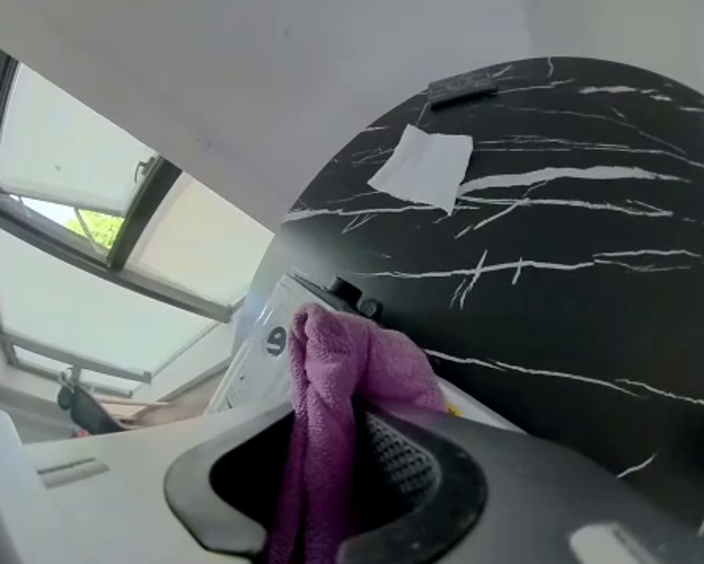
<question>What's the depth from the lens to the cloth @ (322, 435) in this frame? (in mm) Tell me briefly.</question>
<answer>The camera is 77mm from the cloth @ (322, 435).</answer>
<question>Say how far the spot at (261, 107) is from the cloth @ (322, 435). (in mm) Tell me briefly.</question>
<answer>Straight line: 636mm.</answer>
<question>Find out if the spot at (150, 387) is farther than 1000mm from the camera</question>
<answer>yes</answer>
